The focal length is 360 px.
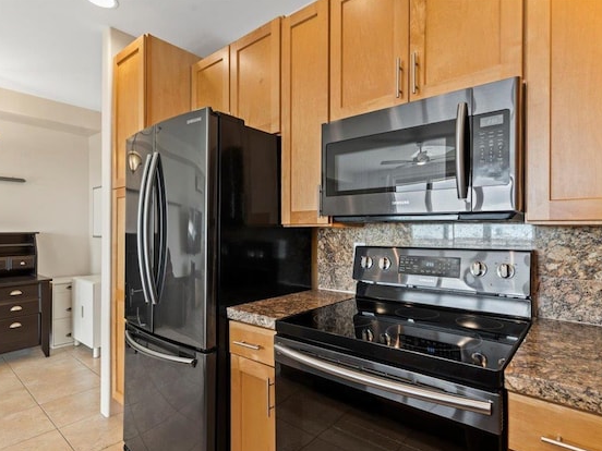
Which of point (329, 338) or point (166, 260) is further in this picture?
point (166, 260)

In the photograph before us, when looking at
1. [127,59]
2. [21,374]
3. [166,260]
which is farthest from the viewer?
[21,374]

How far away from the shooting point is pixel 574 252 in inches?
50.7

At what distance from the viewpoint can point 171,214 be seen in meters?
1.71

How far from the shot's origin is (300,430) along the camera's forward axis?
4.22 feet

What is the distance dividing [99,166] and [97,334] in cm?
206

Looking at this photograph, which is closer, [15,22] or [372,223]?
[372,223]

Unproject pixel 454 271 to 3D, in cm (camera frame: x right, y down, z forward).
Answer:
(66, 20, 152)

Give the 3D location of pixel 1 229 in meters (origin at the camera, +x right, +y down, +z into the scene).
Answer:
(-3.14, 0.04, 3.93)

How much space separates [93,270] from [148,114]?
3106 mm

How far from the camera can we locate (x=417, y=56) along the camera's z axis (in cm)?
139

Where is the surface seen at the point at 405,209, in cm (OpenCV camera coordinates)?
(41, -6, 138)

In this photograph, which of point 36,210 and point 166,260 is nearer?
point 166,260

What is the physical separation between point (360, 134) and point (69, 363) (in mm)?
3618

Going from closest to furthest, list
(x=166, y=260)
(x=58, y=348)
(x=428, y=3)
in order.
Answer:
(x=428, y=3), (x=166, y=260), (x=58, y=348)

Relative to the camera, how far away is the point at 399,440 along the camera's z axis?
1014 millimetres

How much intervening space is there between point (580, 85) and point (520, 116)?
0.17 m

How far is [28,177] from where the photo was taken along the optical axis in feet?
13.5

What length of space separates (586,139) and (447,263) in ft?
2.27

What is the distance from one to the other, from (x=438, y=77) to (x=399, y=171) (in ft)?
1.22

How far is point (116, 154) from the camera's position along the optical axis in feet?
8.02

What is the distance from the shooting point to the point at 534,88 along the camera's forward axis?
1.13m

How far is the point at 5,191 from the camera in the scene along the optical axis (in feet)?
13.0
